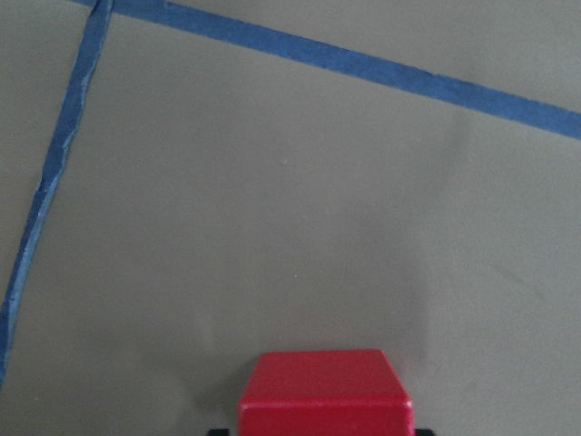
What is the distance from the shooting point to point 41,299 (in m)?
0.177

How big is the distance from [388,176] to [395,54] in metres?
0.049

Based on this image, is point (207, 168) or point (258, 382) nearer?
point (258, 382)

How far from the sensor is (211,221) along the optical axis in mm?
173

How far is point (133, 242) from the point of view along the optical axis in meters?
0.175

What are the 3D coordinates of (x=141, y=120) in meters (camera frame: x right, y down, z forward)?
(-0.062, -0.042, 0.176)

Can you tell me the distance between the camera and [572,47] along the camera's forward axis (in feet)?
0.546

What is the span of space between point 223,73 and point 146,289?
9.5cm

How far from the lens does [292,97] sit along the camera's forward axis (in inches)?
6.79

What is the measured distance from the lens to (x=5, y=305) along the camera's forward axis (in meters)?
0.177

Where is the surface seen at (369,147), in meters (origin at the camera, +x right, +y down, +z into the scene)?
(0.031, -0.029, 0.170)

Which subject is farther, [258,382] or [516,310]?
[516,310]

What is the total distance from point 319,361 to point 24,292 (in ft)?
0.413

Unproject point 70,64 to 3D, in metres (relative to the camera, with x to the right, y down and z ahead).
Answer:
(-0.093, -0.066, 0.178)

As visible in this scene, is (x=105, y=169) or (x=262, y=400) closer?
(x=262, y=400)

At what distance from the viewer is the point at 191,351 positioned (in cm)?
17.3

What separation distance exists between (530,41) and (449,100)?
4.0 cm

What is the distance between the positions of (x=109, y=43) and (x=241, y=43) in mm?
56

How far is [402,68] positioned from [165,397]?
16.5cm

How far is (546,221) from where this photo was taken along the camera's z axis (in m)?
0.166

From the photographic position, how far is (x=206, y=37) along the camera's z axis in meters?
0.175
